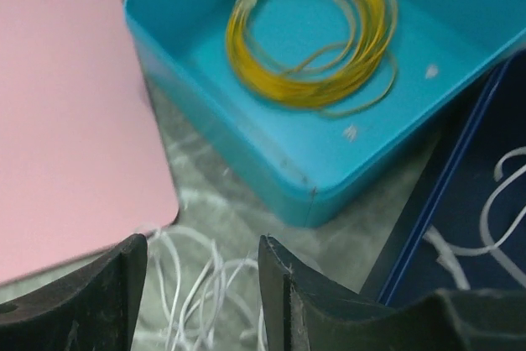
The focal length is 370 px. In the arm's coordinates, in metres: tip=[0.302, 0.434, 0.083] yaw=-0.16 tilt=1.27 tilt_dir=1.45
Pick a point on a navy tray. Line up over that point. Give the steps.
Navy tray: pixel (516, 119)
Going straight down, the gripper lands at: (222, 278)
Offset right in the picture ~ 0.180 m
Offset up in the picture ~ 0.088 m
Picture right, in the arm's axes = (cos(yaw), sin(yaw)) = (cos(-0.16), sin(-0.16)) = (0.987, -0.159)
Picture up, in the arm's axes = (-sin(yaw), cos(yaw)) = (0.159, 0.987)
Move = offset right * picture right + offset up * picture up = 0.180 * (0.987, -0.159) + 0.088 * (0.159, 0.987) = (0.192, 0.058) m
Goal = tip + move = (0.302, 0.434) + (0.192, 0.058) = (0.494, 0.492) m
Length of the move = sqrt(0.192**2 + 0.058**2) = 0.201 m
Lined up before moving (within 0.02 m)? 0.201 >= 0.02, so no
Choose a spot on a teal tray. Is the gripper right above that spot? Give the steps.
Teal tray: pixel (306, 159)
Going straight down, the gripper lands at: (222, 278)
Offset right in the picture ~ 0.056 m
Offset up in the picture ~ 0.075 m
Picture right, in the arm's axes = (cos(yaw), sin(yaw)) = (cos(-0.16), sin(-0.16)) = (0.987, -0.159)
Picture up, in the arm's axes = (-sin(yaw), cos(yaw)) = (0.159, 0.987)
Move = offset right * picture right + offset up * picture up = 0.056 * (0.987, -0.159) + 0.075 * (0.159, 0.987) = (0.067, 0.065) m
Goal = tip + move = (0.302, 0.434) + (0.067, 0.065) = (0.369, 0.499) m
Length of the move = sqrt(0.067**2 + 0.065**2) = 0.093 m
Lined up (within 0.02 m)? 0.093 >= 0.02, so no
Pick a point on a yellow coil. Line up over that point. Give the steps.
Yellow coil: pixel (281, 83)
Going straight down, the gripper lands at: (222, 278)
Offset right in the picture ~ 0.043 m
Offset up in the picture ~ 0.125 m
Picture right, in the arm's axes = (cos(yaw), sin(yaw)) = (cos(-0.16), sin(-0.16)) = (0.987, -0.159)
Picture up, in the arm's axes = (-sin(yaw), cos(yaw)) = (0.159, 0.987)
Move = offset right * picture right + offset up * picture up = 0.043 * (0.987, -0.159) + 0.125 * (0.159, 0.987) = (0.062, 0.117) m
Goal = tip + move = (0.302, 0.434) + (0.062, 0.117) = (0.364, 0.551) m
Length of the move = sqrt(0.062**2 + 0.117**2) = 0.132 m
Lined up before moving (within 0.02 m)? 0.132 >= 0.02, so no
